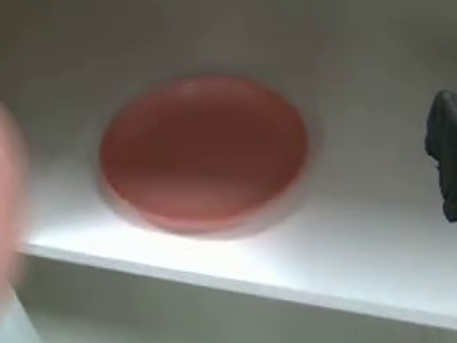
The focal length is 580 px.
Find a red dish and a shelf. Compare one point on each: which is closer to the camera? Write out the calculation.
Red dish: pixel (200, 150), depth: about 44.6 cm
Shelf: pixel (350, 286), depth: about 36.6 cm
Depths: 36.6 < 44.6
Closer: shelf
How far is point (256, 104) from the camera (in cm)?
46.3
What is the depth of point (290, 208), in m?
0.412
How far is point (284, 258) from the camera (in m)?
0.387
